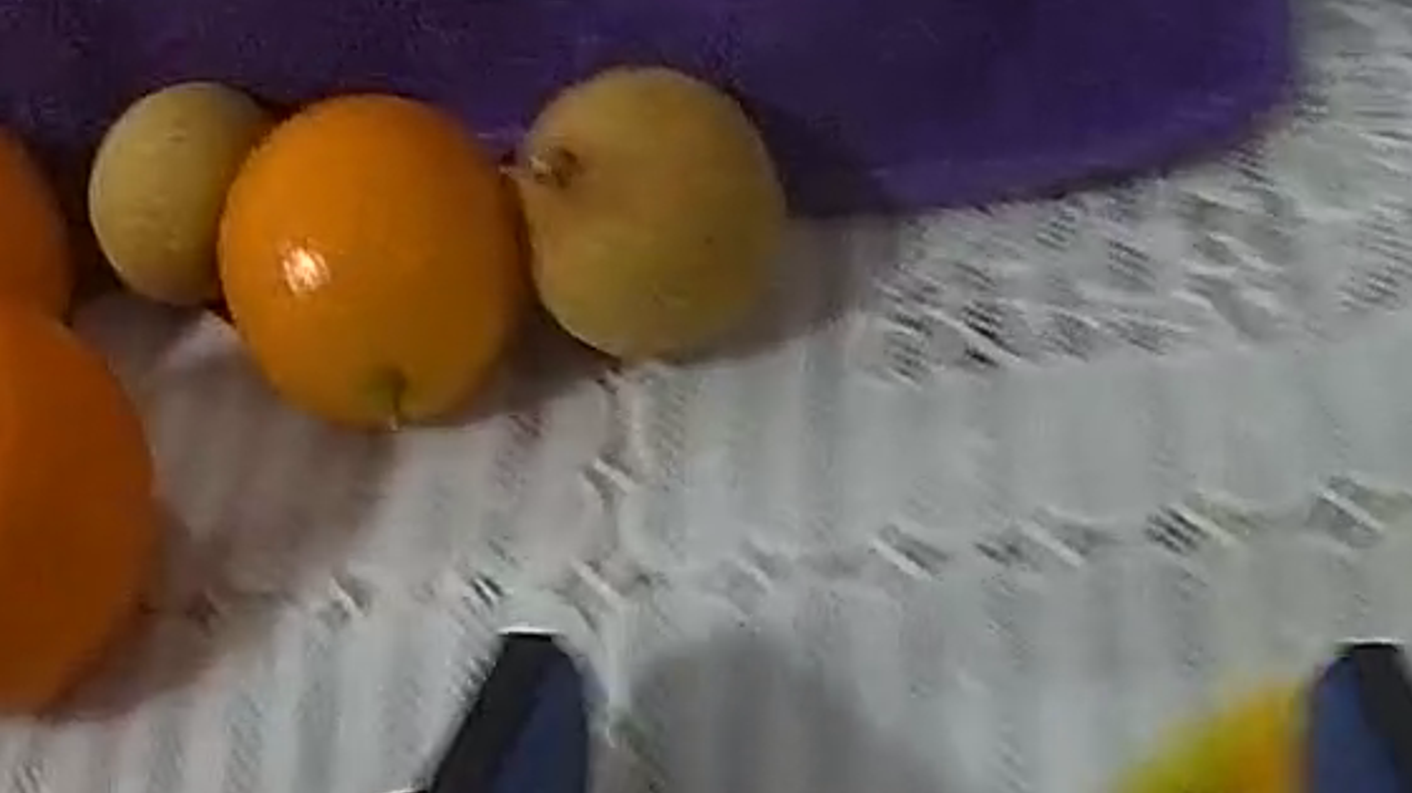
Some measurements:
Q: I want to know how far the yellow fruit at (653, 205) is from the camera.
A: 5.6 in
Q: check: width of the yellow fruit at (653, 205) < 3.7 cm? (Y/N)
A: Y
